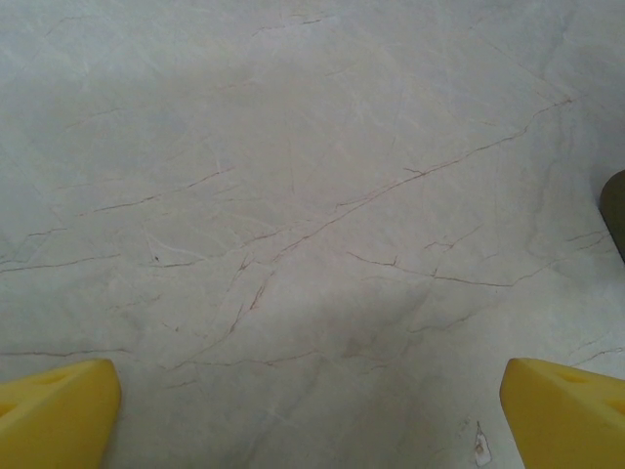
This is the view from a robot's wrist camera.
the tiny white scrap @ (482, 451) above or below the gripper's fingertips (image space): Below
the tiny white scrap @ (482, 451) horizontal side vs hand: Right
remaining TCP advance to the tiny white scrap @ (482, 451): 5 millimeters
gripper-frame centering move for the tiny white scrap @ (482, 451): Right: 52 millimeters; down: 35 millimeters
